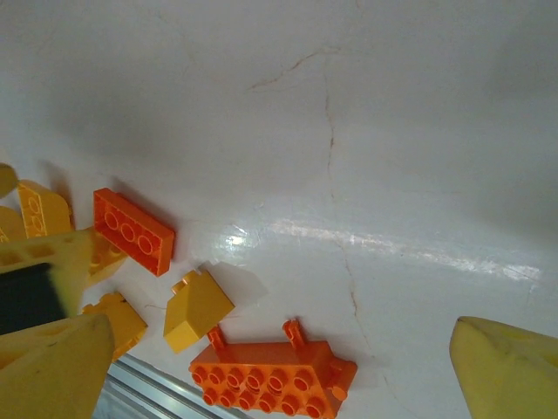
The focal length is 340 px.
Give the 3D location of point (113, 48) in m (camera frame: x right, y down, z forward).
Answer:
(-0.091, -0.090, 0.189)

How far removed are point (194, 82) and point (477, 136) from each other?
0.414 ft

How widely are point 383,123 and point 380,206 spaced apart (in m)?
0.033

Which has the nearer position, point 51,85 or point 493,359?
point 493,359

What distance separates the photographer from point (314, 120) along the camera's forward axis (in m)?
0.143

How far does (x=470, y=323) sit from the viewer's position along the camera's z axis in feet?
0.282

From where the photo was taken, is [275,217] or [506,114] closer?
[506,114]

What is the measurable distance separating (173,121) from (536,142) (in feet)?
0.523

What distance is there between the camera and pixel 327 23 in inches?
5.02

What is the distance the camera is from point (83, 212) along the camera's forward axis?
10.33 inches

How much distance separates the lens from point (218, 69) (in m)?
0.159

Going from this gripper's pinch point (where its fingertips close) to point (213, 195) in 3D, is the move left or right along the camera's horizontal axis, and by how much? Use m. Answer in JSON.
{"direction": "left", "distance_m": 0.036}

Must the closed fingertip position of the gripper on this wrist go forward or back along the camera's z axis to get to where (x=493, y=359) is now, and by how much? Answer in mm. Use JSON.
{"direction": "back", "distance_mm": 17}

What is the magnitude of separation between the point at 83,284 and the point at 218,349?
0.098m

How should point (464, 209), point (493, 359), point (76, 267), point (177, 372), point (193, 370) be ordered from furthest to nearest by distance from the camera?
point (177, 372) → point (193, 370) → point (76, 267) → point (464, 209) → point (493, 359)

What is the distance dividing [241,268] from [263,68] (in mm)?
106

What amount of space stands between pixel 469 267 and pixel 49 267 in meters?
0.164

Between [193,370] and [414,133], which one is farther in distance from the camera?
[193,370]

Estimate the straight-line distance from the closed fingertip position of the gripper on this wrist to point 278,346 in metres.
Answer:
0.107

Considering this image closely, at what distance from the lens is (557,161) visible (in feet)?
0.348

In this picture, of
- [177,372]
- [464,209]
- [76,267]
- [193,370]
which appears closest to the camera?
[464,209]

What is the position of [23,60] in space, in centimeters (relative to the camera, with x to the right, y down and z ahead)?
(-17.7, -10.4, 23.7)

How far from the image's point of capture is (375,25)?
0.393 ft

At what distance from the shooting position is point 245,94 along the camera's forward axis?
15.6 centimetres

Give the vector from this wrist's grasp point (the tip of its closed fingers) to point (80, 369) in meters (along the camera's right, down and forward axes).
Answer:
(-0.048, 0.005, -0.013)

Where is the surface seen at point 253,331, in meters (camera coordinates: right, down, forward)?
(-0.014, 0.073, 0.206)

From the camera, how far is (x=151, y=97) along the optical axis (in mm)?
186
